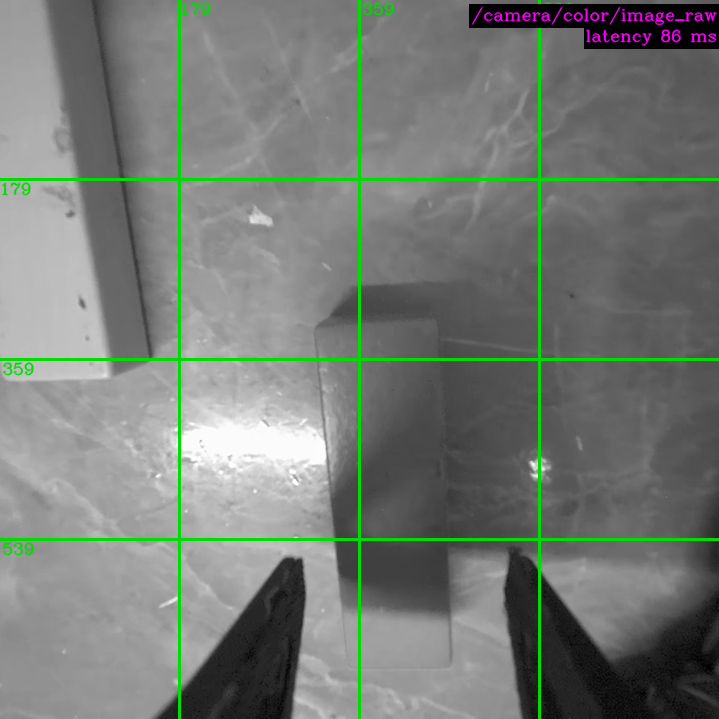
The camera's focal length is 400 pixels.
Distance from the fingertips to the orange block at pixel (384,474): 3cm.
